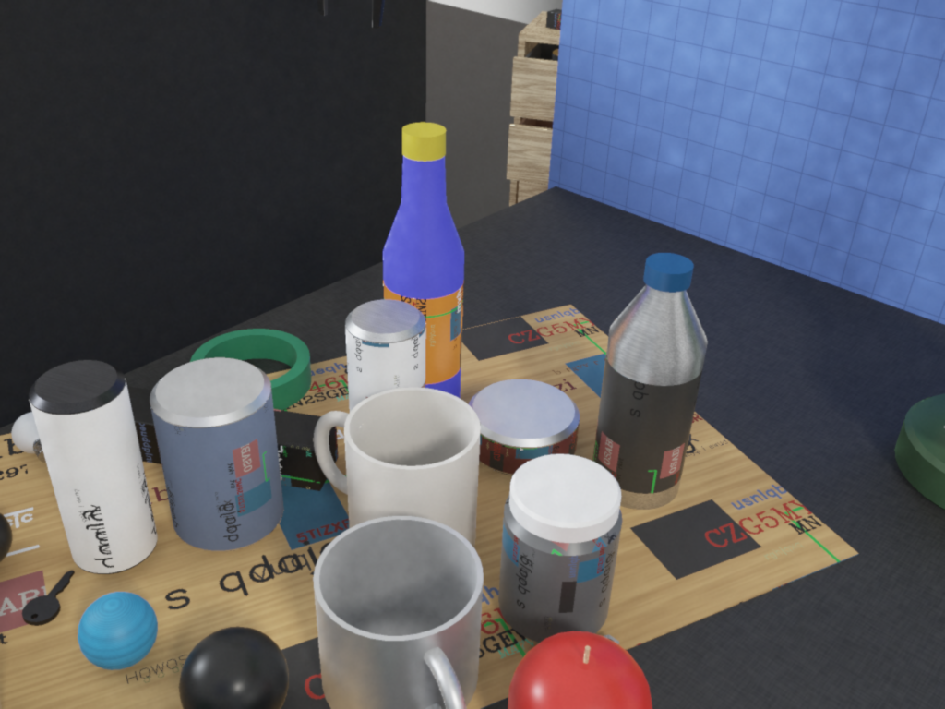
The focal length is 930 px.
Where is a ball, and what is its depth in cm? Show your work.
Position in the image: (117, 630)
Opposite edges: (117, 592), (117, 669)
Span in the image = 669 - 592 = 77 px
True span ≈ 4.2 cm
Depth = focal length × true span / span in the image = 930 × 4.2 / 77 = 50.7 cm
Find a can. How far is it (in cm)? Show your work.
Position in the image: (219, 452)
Opposite edges: (203, 359), (239, 548)
Span in the image = √((239 - 203)² + (548 - 359)²) = 192 px
True span ≈ 12.6 cm
Depth = focal length × true span / span in the image = 930 × 12.6 / 192 = 61.0 cm
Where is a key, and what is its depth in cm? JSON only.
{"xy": [46, 604], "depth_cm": 57.1}
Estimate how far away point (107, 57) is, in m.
0.930
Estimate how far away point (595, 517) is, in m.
0.511
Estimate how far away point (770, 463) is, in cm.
71.5
